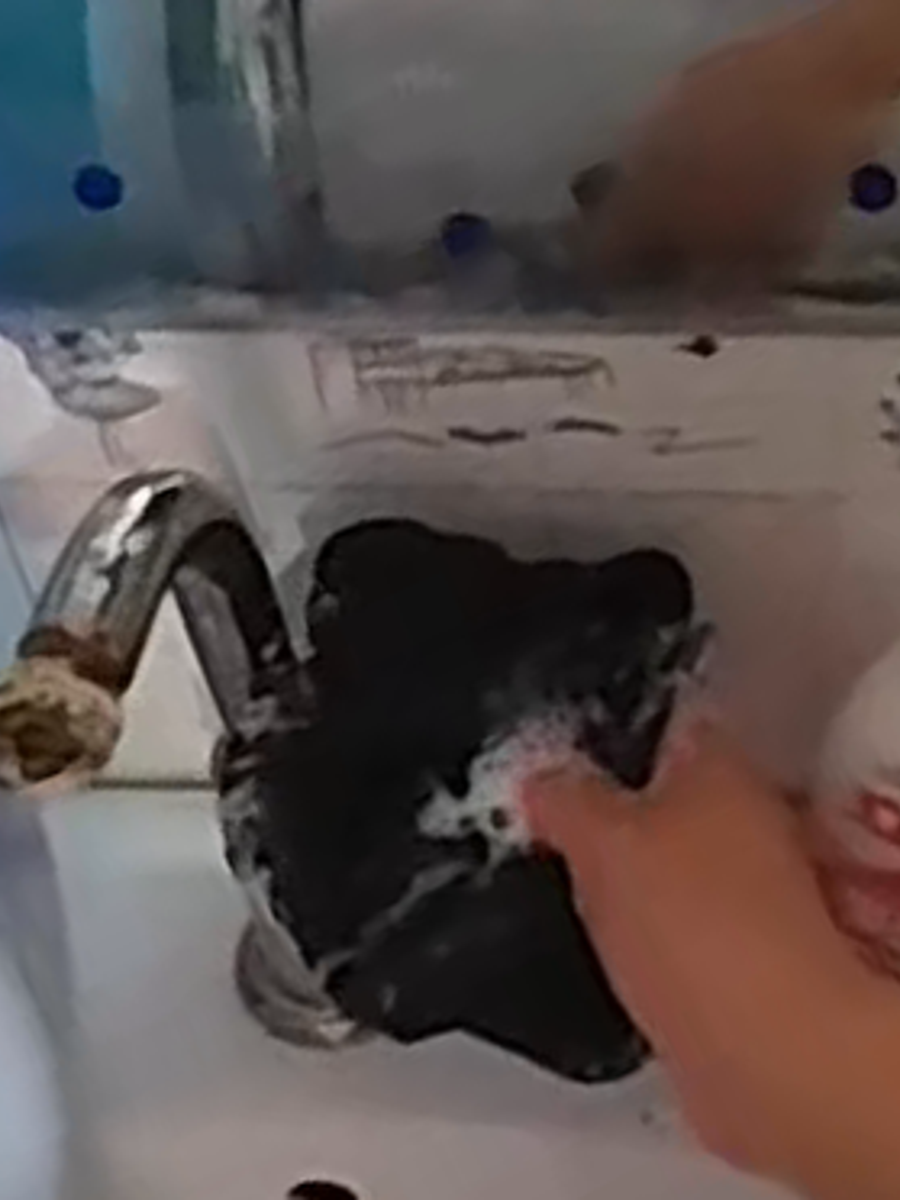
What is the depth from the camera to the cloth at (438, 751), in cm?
53.3
